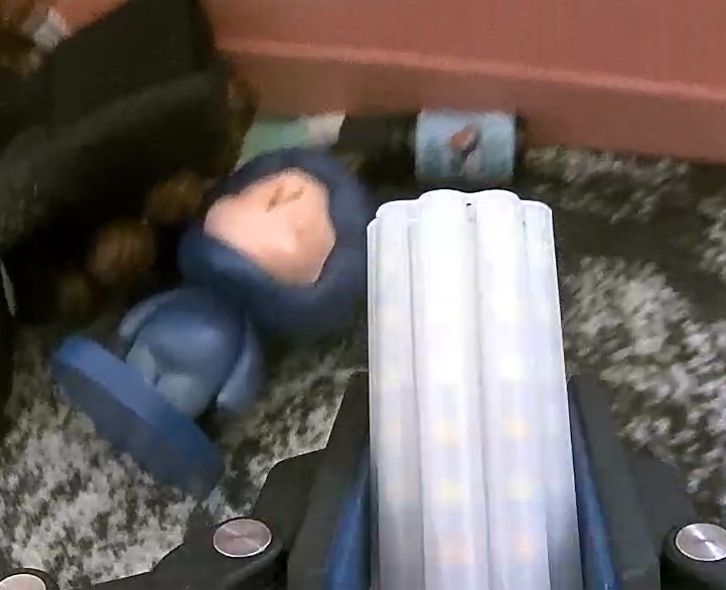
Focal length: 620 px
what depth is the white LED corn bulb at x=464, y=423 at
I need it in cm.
That's 9.2 centimetres.

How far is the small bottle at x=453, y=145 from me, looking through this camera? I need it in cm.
I'd say 20.9 centimetres.

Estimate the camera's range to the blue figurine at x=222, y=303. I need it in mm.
Depth: 167 millimetres.

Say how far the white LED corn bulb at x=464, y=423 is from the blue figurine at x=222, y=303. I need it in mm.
The distance is about 93 millimetres.

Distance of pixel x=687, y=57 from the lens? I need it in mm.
Roughly 190 millimetres from the viewpoint.

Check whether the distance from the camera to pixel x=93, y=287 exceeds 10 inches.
No

